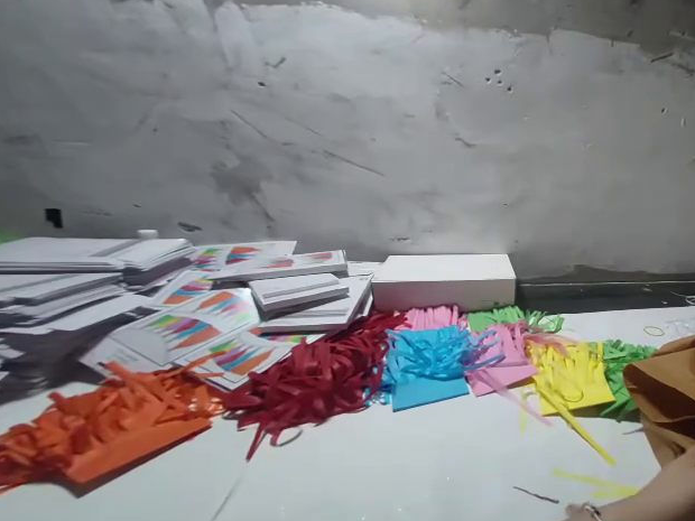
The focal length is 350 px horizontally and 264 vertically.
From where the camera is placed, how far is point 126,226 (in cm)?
139.6

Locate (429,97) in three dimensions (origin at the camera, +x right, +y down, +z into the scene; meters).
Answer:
(0.177, -0.549, 0.921)

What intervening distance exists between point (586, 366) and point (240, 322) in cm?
71.6

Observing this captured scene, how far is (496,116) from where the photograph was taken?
0.87 meters

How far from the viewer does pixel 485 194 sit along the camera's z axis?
98.3 centimetres

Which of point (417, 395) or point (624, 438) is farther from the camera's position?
point (417, 395)

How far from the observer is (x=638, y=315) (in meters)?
0.73

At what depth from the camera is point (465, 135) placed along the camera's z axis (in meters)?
0.92

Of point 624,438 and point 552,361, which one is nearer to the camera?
point 624,438

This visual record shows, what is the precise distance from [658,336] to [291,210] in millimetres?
1070

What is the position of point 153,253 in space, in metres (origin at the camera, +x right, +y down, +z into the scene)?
(-0.383, -0.023, 1.126)

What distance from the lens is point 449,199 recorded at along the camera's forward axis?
102.7 centimetres

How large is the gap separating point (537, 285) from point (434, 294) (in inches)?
15.27

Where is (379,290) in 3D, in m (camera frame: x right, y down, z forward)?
(0.070, 0.102, 0.979)

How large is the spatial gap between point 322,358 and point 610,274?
89.3 centimetres

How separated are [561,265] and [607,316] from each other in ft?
1.02

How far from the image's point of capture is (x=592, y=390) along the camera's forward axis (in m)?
0.49

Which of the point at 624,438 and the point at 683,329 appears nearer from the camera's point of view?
the point at 624,438

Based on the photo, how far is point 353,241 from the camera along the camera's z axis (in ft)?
3.88

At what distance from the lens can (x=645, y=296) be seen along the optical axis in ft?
2.68

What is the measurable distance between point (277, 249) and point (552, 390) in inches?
35.50
